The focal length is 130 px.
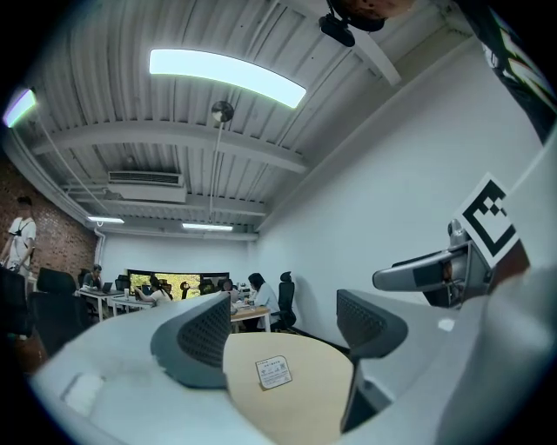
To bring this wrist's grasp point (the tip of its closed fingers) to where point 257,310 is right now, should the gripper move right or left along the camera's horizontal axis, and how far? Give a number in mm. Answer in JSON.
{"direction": "left", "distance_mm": 314}

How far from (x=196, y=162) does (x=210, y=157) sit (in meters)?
0.280

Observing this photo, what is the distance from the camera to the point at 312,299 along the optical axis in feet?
5.921

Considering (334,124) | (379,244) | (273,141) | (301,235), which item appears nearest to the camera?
(379,244)

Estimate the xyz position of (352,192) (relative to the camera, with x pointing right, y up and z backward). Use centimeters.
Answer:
(79.6, 38.7, -136.4)

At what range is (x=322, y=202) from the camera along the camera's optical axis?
1.785 metres

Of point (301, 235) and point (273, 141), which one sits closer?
point (273, 141)

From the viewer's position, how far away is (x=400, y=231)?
916 mm

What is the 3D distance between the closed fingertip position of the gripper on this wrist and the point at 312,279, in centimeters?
194.7

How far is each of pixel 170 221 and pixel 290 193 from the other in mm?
3646

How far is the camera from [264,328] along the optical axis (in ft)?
4.851

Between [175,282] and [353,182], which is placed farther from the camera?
[175,282]

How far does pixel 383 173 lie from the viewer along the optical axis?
105.1 cm

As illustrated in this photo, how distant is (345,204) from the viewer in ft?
4.791

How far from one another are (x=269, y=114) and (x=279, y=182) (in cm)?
137.6

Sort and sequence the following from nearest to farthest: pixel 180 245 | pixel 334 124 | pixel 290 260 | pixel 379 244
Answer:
pixel 379 244 → pixel 334 124 → pixel 290 260 → pixel 180 245

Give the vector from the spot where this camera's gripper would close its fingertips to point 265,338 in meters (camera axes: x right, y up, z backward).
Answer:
(-0.124, -0.688, -0.600)

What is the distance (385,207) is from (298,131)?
144.5cm

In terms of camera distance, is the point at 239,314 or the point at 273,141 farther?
the point at 273,141

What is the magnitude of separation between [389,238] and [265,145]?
183.1 centimetres

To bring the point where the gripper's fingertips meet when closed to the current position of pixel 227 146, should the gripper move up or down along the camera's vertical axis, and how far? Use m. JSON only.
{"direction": "up", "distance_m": 0.999}

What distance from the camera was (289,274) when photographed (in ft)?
6.968

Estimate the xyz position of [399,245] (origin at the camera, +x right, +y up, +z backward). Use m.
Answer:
(1.016, -0.165, -0.914)

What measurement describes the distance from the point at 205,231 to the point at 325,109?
12.915ft

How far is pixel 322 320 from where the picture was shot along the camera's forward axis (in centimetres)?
158.9

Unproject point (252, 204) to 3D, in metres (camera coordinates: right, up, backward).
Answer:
(-0.715, 0.528, -3.097)

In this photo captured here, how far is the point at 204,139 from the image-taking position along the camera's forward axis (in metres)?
1.198
